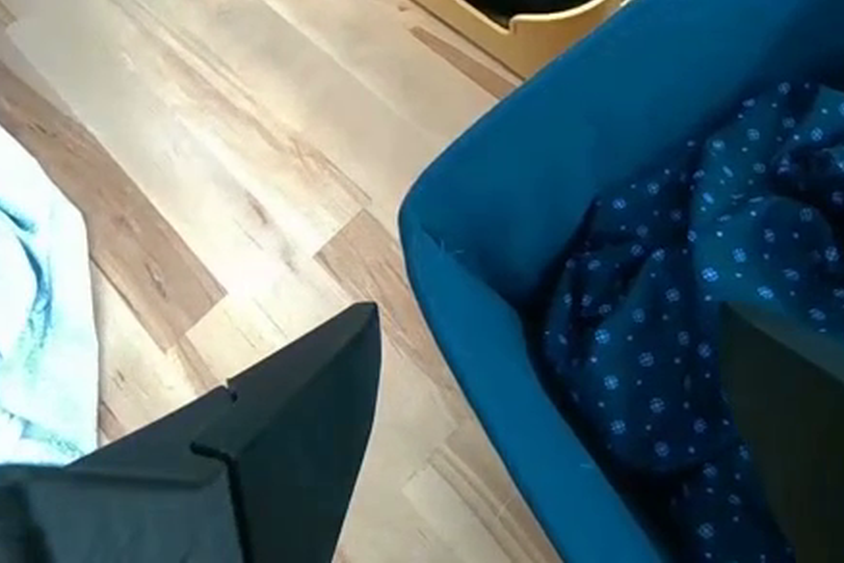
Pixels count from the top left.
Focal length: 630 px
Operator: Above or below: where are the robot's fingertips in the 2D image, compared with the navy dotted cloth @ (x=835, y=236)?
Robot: The robot's fingertips appear below the navy dotted cloth @ (x=835, y=236) in the 2D image.
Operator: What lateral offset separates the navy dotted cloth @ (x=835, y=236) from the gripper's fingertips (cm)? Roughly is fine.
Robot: About 10 cm to the right.
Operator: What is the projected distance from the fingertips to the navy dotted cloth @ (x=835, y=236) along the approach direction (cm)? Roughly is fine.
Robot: That'd be 10 cm.
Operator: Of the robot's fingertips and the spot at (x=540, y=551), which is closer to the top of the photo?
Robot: The robot's fingertips are nearer the top of the photo than the spot at (x=540, y=551).
